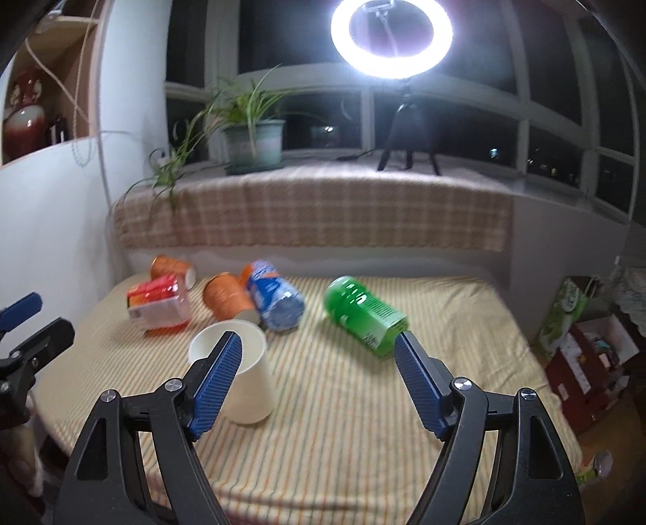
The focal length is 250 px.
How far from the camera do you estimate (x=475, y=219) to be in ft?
1.313

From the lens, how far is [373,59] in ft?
1.193

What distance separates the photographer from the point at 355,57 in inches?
14.72

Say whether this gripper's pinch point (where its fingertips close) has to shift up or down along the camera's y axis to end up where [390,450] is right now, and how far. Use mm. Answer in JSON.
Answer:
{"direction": "down", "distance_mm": 141}

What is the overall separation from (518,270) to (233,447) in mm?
632

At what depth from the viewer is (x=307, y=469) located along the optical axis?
17.6 cm

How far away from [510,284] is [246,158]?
67.7 cm

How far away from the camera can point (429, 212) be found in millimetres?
409

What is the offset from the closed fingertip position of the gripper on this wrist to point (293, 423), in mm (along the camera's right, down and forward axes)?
(-28, 126, 96)

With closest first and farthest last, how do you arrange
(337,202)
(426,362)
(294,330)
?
(426,362)
(294,330)
(337,202)

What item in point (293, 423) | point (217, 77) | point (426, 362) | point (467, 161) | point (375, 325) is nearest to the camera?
point (426, 362)

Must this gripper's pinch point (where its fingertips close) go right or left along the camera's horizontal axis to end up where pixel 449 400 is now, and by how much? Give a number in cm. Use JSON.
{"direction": "right", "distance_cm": 4.1}

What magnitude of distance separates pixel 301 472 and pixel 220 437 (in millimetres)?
92

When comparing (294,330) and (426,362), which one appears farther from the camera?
(294,330)

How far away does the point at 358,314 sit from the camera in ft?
1.007

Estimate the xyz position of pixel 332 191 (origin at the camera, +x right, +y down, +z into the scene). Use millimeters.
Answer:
(24, -132, 412)

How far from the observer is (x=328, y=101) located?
96.9cm

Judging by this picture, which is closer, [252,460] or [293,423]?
[252,460]

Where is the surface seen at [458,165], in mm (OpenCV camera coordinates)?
(686, -506, 1003)

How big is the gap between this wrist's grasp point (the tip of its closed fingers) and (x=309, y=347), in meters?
0.206

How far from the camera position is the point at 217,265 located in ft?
1.673

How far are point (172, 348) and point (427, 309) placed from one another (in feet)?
1.320

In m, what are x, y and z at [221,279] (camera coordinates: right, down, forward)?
(-0.147, 0.016, 0.356)

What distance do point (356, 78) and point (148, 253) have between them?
1057 mm

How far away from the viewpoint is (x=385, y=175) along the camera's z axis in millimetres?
402

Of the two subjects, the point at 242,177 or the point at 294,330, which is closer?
the point at 294,330

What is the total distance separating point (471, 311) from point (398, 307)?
127mm
